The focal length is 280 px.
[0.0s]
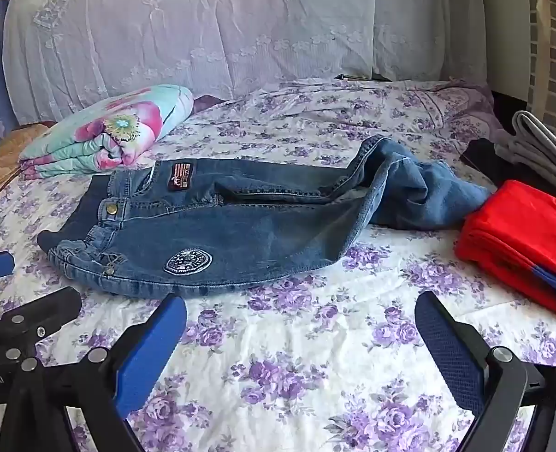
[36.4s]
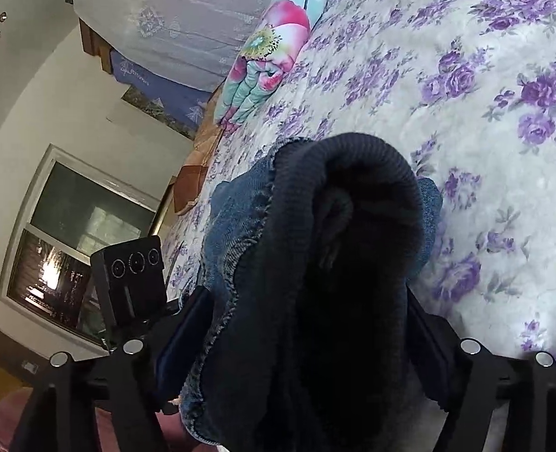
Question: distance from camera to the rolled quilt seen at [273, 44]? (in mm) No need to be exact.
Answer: 466mm

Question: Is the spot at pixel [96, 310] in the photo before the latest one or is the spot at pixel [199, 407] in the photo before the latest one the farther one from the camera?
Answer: the spot at pixel [96, 310] in the photo before the latest one

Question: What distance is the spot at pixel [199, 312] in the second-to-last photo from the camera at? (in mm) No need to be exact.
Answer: 240mm

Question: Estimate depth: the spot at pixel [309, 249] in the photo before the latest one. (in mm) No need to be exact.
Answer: 283mm

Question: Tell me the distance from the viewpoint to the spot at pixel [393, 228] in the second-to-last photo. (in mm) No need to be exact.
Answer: 340mm

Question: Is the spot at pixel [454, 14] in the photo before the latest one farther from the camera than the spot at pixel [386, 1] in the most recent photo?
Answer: yes

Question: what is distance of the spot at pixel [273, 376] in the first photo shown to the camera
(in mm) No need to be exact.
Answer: 183mm

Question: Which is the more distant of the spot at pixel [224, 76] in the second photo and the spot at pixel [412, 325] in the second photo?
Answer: the spot at pixel [224, 76] in the second photo

